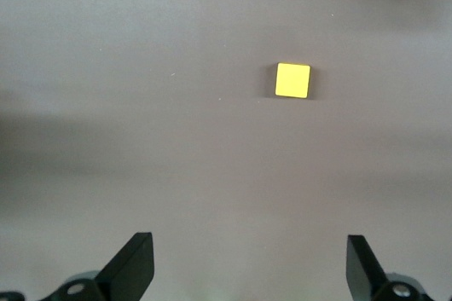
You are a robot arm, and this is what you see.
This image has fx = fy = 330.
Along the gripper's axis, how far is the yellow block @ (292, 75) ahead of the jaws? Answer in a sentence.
The forward offset of the yellow block @ (292, 75) from the gripper's fingertips along the gripper's axis is 35.6 cm.

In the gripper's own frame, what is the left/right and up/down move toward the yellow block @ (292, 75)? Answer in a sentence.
To line the gripper up with the yellow block @ (292, 75) in its own frame, it should move 4.2 cm to the right and 9.2 cm up.

